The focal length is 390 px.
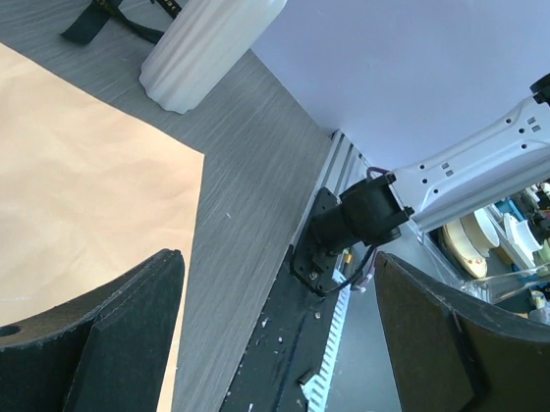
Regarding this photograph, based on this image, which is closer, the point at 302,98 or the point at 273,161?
the point at 273,161

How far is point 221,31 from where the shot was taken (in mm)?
406

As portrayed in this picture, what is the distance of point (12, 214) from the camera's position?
0.318 m

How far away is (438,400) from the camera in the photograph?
0.284 feet

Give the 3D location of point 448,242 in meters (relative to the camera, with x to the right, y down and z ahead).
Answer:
(0.407, 0.086, 0.889)

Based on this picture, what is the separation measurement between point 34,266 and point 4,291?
0.028 metres

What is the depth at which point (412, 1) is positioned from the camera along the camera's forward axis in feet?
2.055

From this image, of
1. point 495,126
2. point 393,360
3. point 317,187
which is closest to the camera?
point 393,360

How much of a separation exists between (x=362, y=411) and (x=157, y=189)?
1.243ft

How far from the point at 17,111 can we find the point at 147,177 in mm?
131

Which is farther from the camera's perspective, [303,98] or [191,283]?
[303,98]

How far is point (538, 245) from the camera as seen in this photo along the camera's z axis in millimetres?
1308

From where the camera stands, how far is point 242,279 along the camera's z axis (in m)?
0.454

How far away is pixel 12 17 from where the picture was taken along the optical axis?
1.314ft

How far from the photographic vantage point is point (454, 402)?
79 mm

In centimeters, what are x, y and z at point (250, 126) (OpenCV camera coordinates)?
(-3.7, -12.5, 60.7)

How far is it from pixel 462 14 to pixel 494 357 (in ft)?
2.317

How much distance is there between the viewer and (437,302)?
89 mm

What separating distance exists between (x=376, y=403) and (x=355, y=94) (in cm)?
54.6

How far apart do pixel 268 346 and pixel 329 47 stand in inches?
21.16

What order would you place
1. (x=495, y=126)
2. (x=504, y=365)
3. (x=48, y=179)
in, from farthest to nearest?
(x=495, y=126)
(x=48, y=179)
(x=504, y=365)

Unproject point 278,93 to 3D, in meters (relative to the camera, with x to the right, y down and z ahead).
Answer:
(0.007, -0.208, 0.716)
